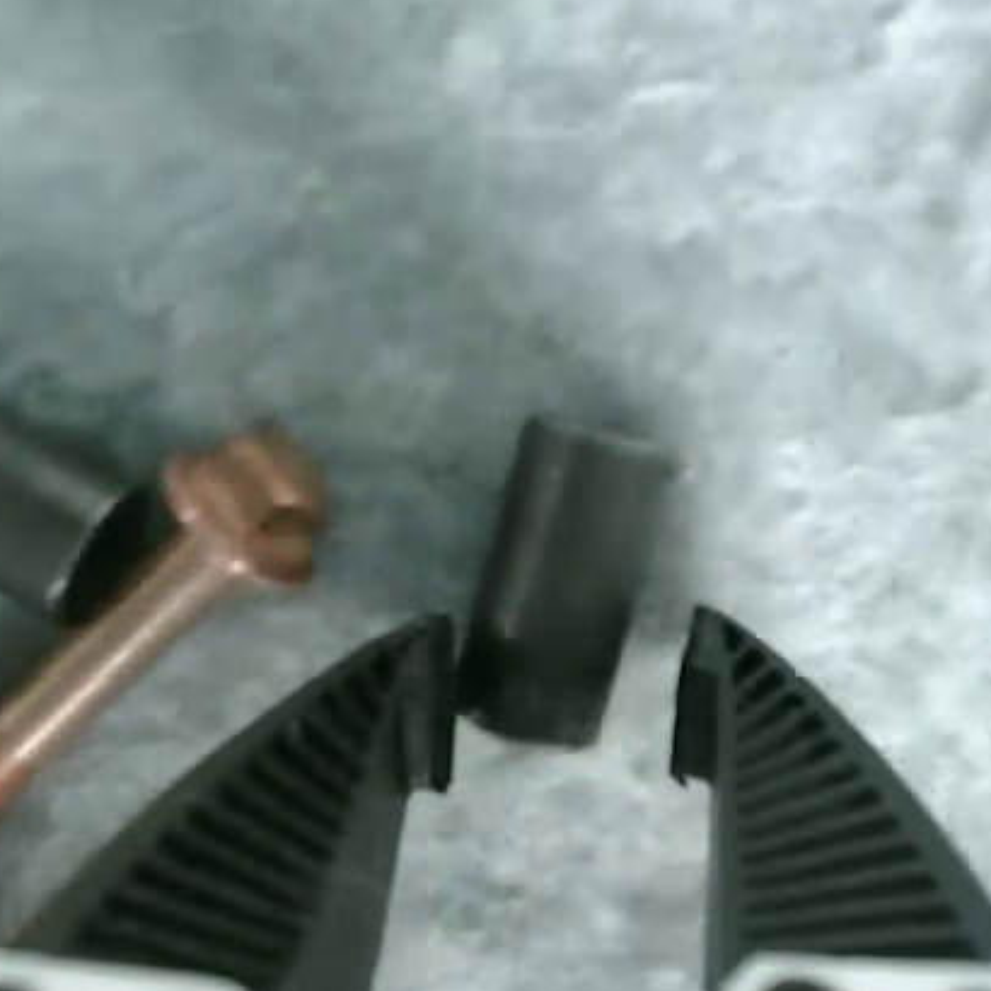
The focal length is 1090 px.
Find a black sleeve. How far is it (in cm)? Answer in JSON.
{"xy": [564, 554], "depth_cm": 11.6}
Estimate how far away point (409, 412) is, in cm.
12.9
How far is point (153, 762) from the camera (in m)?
0.130
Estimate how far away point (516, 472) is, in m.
0.122
